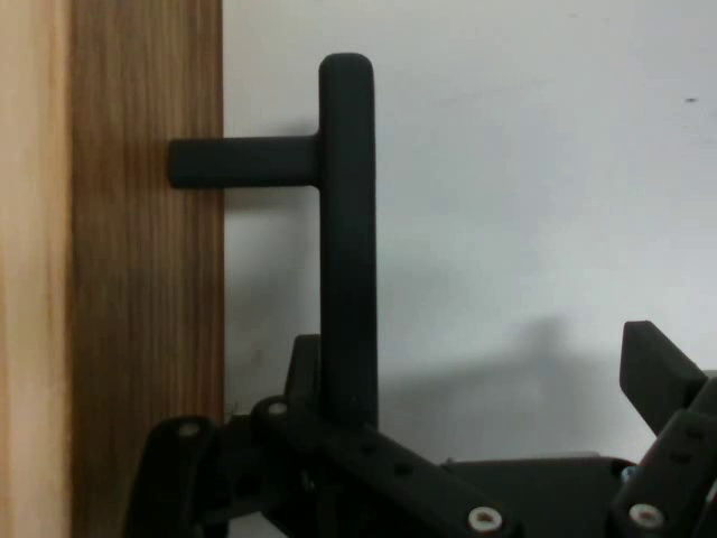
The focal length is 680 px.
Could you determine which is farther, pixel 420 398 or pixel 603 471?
pixel 420 398

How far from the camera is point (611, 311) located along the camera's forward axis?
9.00 inches

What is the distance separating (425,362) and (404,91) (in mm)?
96

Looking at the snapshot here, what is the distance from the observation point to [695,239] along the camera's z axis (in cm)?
22.7

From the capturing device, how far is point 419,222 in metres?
0.238

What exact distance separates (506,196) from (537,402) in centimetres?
7.1

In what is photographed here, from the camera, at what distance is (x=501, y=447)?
0.754ft

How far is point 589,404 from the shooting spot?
0.747 feet

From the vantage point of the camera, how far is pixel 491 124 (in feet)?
0.780

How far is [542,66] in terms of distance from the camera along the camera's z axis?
237mm

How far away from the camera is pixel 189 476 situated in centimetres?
11.3

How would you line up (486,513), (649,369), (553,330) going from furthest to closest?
(553,330) > (649,369) > (486,513)

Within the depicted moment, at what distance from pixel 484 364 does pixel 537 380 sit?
0.059ft

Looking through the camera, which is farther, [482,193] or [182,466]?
[482,193]

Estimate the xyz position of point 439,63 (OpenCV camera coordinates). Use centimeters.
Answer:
(2.9, -7.3, 24.1)

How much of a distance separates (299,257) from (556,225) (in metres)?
0.090

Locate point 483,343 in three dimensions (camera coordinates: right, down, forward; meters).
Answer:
(0.043, 0.026, 0.233)

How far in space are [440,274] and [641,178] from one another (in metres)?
0.074

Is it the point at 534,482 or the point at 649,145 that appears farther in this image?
the point at 649,145

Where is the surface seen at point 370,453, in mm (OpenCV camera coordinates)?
(2, 32, 117)

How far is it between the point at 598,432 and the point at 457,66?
134 mm

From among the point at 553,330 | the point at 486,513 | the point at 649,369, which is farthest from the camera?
the point at 553,330

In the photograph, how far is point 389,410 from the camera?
23.5 centimetres
